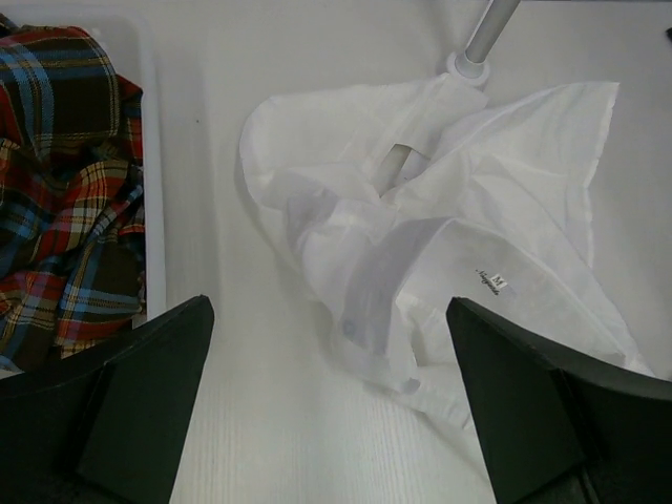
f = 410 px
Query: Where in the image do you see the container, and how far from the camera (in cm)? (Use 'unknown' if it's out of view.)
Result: (153, 167), 34 cm
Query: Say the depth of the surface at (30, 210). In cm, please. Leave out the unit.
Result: 31
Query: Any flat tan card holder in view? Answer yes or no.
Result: No.
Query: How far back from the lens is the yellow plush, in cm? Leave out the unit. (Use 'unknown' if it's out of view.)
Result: unknown
